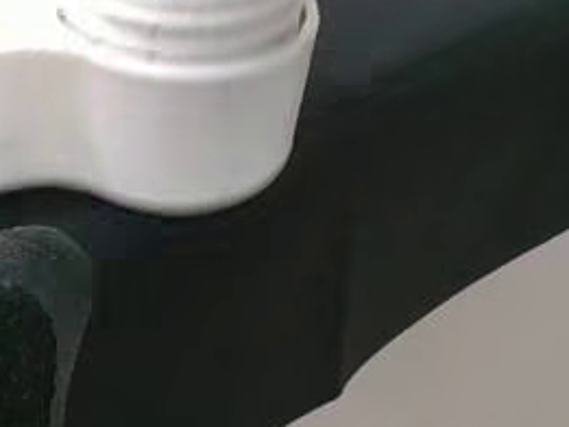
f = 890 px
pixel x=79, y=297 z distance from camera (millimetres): 98
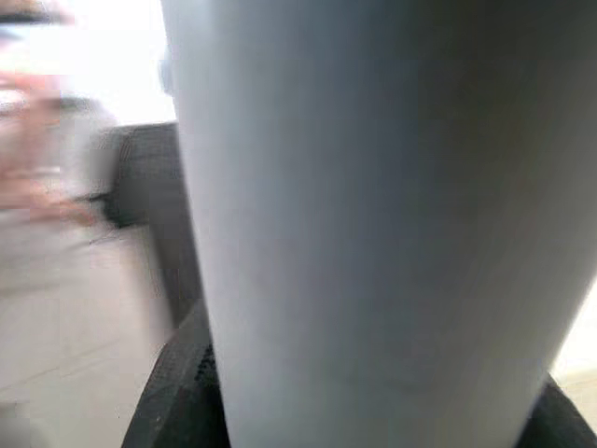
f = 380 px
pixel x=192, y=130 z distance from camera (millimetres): 54
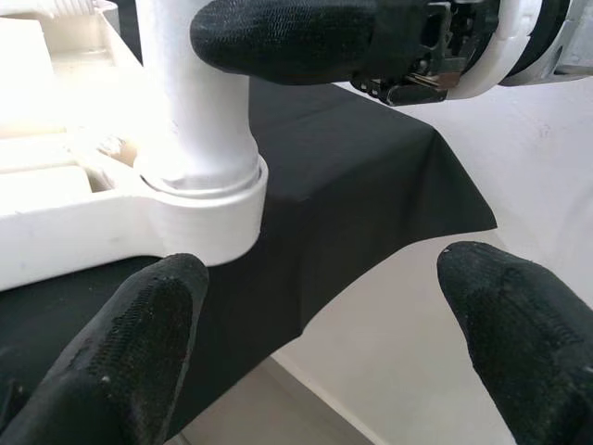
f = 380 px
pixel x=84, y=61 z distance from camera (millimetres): 349
